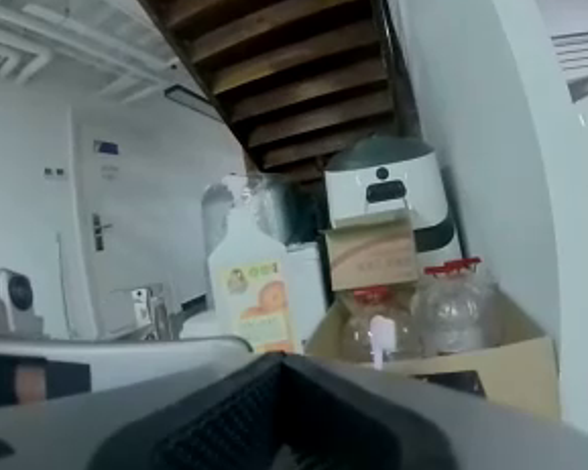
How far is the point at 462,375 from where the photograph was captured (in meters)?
0.37

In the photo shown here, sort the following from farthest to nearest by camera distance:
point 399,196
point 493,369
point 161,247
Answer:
1. point 161,247
2. point 399,196
3. point 493,369

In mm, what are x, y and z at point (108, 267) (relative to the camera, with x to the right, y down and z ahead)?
(-1580, 299, 2415)

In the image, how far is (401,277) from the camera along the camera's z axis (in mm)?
972

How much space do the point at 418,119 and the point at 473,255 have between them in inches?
52.60

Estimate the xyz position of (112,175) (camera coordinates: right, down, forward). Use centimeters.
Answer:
(-166.6, -52.0, 255.8)

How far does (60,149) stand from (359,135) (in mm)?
2388

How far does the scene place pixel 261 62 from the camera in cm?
175.5

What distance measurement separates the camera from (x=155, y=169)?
3041 mm

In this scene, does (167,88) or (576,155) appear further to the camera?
(167,88)

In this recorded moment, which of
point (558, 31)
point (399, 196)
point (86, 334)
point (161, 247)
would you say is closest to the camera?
point (399, 196)

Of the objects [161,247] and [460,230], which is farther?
[161,247]

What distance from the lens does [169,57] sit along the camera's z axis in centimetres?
229.1

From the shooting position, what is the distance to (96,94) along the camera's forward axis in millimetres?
2390

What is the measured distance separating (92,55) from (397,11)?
232.4cm

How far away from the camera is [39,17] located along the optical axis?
1256 mm

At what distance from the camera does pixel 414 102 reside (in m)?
2.07

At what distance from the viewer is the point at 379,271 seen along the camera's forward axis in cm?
100.6

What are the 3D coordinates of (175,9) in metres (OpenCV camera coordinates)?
(-0.685, -1.282, 1.431)

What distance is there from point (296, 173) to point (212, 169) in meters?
1.78

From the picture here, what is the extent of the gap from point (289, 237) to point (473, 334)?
37.68 inches

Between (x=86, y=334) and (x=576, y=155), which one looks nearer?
(x=576, y=155)

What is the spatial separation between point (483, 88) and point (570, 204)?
15.42 inches
